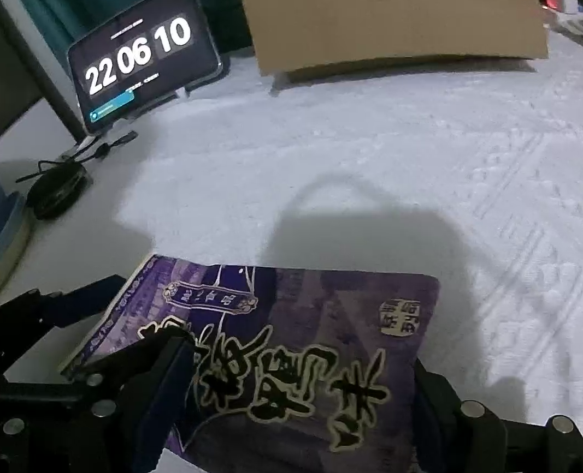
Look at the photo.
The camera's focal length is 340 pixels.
What's the depth of the bag located at (306, 327) in this frame?
About 12.5 cm.
So is pixel (31, 155) further from the camera than 100 cm, would you say? True or false?
False.
Tell me whether pixel (197, 72) is closer to the camera than pixel (291, 97). True or false?
False.
Which object lies further away from the lens, pixel (335, 337) or pixel (33, 79)?
Pixel (33, 79).
Between pixel (197, 72) and the bag located at (306, 327), what's the distance?
About 42.6 cm.
Find the depth of pixel (98, 336).
About 16.4 cm.
